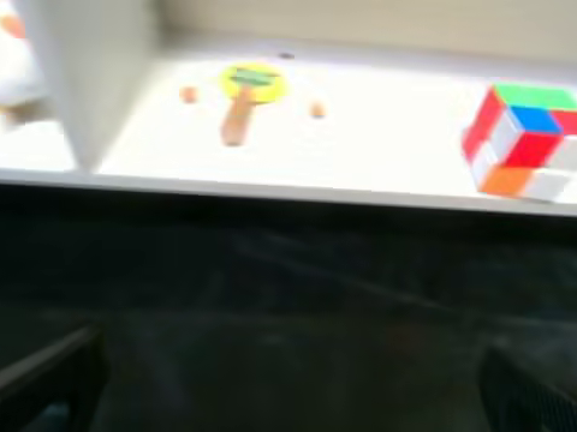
Query: Relative to the camera, is the cube at (529, 137) farther off than the spot at (515, 201)?
Result: Nope
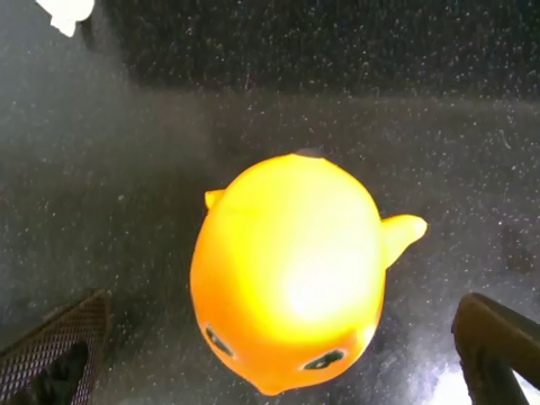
Query: Relative to the camera, is the orange toy at (289, 270) farther off than the spot at (79, 153)?
Result: Nope
